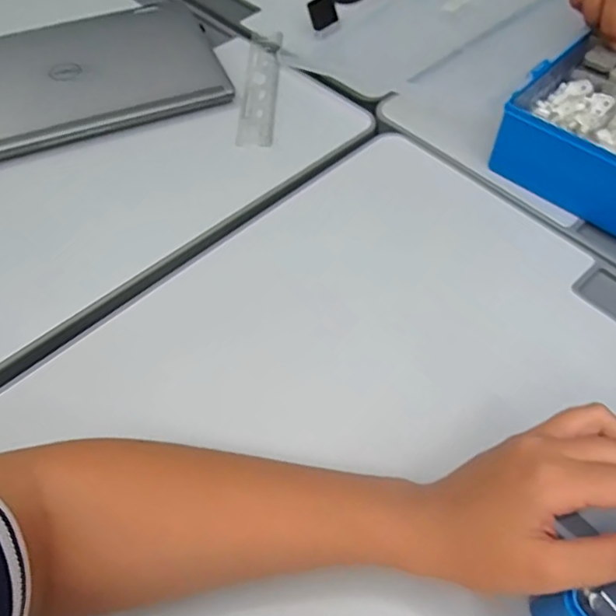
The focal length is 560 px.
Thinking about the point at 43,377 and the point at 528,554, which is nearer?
the point at 528,554

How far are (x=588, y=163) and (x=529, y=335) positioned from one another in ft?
0.483

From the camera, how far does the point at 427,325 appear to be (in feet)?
1.518

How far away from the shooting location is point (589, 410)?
29.2 cm

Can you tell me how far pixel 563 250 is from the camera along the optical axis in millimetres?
445

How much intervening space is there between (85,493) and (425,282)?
30.2 cm

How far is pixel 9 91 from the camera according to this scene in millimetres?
547

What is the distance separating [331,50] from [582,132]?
28.5 cm

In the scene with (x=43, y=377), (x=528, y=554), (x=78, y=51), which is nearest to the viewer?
(x=528, y=554)

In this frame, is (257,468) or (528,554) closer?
(528,554)

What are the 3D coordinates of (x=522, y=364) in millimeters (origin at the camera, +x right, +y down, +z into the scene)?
(165, 43, 429)

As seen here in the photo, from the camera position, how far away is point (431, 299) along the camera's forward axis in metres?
0.465

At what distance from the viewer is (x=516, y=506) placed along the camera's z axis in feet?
0.860

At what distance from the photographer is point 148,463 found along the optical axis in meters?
0.313

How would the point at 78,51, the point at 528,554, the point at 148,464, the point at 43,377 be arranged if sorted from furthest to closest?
the point at 78,51
the point at 43,377
the point at 148,464
the point at 528,554

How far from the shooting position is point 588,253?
1.459ft

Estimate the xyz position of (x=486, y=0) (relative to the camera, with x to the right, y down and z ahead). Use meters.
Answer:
(0.203, -0.350, 0.635)

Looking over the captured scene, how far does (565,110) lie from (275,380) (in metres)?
0.324

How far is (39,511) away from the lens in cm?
28.1

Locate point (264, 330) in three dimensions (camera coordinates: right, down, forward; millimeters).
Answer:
(-37, 19, 473)

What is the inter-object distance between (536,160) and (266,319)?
263mm

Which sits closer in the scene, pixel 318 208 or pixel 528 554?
pixel 528 554

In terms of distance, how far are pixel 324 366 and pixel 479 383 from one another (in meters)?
0.125
